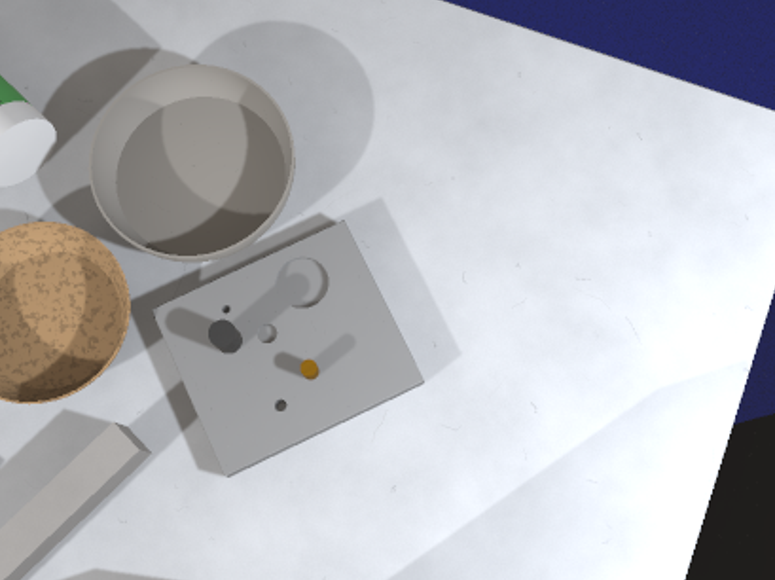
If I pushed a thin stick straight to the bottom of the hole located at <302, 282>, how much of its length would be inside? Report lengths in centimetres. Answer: 0.3 centimetres
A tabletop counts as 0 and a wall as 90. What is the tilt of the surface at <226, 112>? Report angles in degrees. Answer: 0 degrees
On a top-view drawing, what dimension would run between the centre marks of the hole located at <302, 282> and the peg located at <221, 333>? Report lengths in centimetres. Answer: 5.1 centimetres
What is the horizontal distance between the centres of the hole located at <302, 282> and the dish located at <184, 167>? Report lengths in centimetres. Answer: 9.0 centimetres
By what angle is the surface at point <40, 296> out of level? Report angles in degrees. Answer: 0 degrees
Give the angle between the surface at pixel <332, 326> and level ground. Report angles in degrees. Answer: 0 degrees
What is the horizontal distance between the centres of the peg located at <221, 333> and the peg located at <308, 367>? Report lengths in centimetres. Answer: 4.8 centimetres
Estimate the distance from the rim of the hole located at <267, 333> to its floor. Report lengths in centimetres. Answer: 0.3 centimetres
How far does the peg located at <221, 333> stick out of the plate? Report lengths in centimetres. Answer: 2.0 centimetres
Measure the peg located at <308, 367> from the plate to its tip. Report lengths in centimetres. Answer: 1.2 centimetres
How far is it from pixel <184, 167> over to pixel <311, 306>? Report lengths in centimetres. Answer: 11.3 centimetres
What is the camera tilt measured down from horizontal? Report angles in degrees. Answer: 75 degrees
